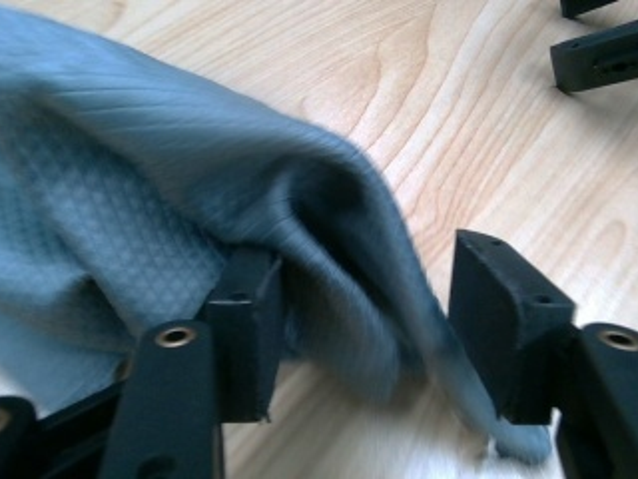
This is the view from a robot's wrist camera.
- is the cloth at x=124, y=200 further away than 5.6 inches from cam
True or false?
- False.
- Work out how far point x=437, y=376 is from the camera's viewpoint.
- Roughly 4.1 inches.
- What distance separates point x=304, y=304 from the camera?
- Roughly 3.9 inches.
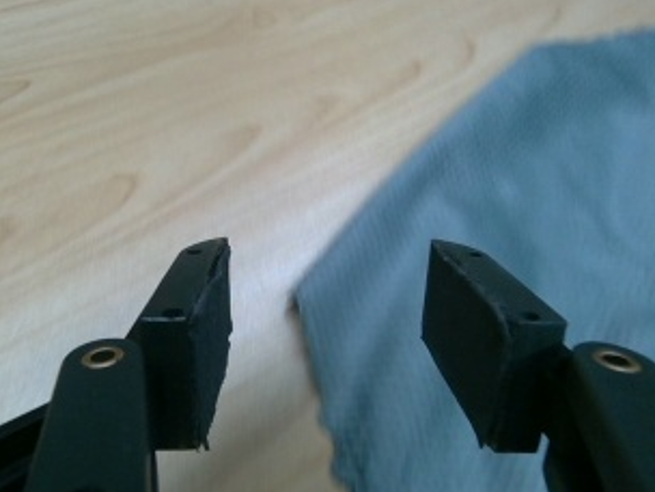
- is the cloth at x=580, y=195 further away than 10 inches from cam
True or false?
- False.
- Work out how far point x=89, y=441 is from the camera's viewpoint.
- Roughly 2.0 inches.
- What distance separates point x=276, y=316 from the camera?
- Roughly 5.6 inches.
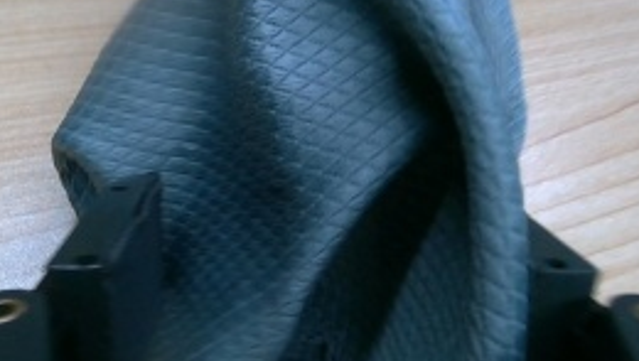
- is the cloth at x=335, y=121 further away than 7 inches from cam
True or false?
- False.
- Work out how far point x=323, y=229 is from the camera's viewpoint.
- Roughly 3.2 inches.
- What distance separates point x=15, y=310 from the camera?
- Roughly 2.4 inches.
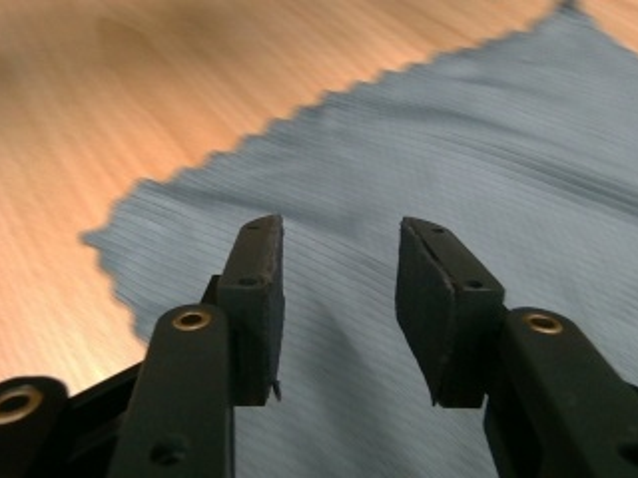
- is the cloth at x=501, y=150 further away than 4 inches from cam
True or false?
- True.
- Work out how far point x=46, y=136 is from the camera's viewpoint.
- Roughly 6.6 inches.
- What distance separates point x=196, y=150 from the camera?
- Roughly 6.5 inches.
